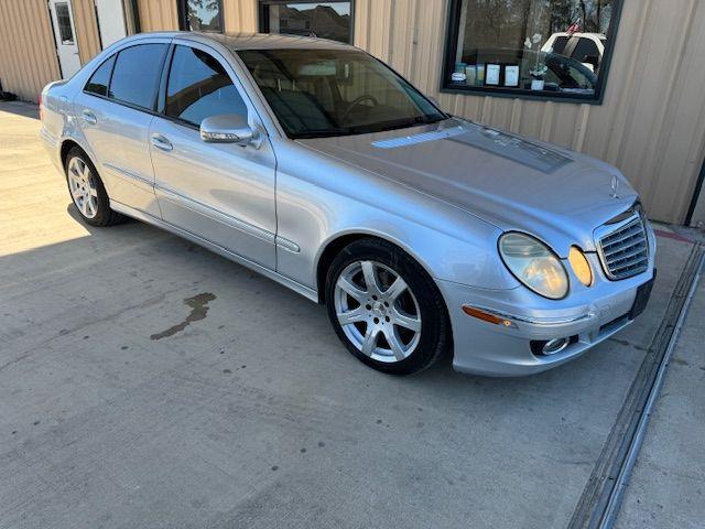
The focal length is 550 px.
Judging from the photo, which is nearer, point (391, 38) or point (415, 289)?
point (415, 289)

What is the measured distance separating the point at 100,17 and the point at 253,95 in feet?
28.3

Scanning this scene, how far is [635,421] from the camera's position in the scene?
8.57 ft

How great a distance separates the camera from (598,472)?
7.57 ft

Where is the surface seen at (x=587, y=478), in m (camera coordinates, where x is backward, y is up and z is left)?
(-2.27, -0.89, -0.98)

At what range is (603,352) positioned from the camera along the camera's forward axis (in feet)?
10.4

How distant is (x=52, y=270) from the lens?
401 cm

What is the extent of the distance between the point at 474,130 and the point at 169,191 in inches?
82.7

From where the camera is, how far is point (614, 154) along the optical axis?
5250 millimetres

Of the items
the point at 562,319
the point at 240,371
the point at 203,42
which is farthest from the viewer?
the point at 203,42

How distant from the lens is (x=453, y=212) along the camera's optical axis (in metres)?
2.44

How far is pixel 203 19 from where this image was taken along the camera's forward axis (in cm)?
858

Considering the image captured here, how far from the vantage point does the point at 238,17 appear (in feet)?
26.0

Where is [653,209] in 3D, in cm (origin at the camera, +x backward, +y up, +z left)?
(-522, 52, -287)

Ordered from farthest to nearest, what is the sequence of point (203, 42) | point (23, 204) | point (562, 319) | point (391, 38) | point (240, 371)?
point (391, 38) > point (23, 204) > point (203, 42) > point (240, 371) > point (562, 319)

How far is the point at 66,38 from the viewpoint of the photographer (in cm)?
1091

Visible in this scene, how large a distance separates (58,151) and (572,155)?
4203 mm

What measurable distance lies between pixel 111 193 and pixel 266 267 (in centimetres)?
188

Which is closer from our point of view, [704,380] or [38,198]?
[704,380]

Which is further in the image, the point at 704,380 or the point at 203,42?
the point at 203,42

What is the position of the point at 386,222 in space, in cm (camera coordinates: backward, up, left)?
(-257, 20, -16)

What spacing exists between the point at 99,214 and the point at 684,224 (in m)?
5.30

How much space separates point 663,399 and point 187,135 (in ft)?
10.1
